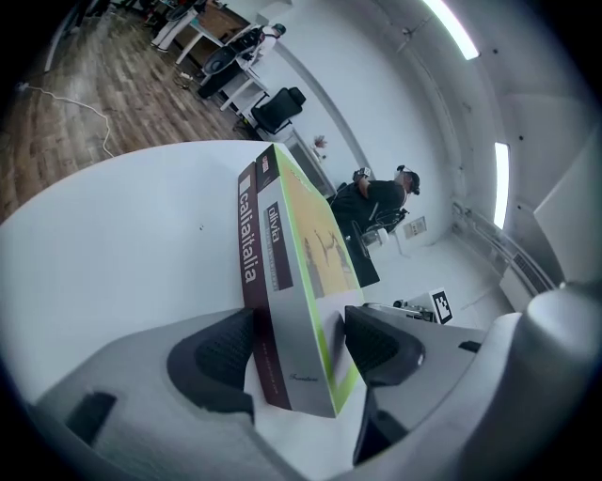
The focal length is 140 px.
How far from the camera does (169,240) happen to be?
77 millimetres

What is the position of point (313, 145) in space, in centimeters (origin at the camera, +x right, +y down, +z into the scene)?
(19.0, -135.3, 182.8)

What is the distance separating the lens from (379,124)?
1817 mm

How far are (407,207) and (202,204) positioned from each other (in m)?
3.383

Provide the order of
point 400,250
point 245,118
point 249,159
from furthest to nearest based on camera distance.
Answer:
point 400,250
point 245,118
point 249,159

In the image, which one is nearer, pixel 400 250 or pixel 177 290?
pixel 177 290

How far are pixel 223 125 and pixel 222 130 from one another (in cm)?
15.0

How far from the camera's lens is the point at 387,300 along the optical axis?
2.598m

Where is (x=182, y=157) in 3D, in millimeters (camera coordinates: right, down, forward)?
(-114, -79, 103)

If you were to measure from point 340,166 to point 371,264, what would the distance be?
8.196ft

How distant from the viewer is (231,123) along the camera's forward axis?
168.6cm

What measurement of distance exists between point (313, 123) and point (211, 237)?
9.185 ft

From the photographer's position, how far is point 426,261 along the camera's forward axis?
2.569 m

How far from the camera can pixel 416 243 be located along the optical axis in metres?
2.903

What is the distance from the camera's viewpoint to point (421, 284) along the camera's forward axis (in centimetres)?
232.8

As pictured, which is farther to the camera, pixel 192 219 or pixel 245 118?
pixel 245 118

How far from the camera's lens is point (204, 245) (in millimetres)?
99
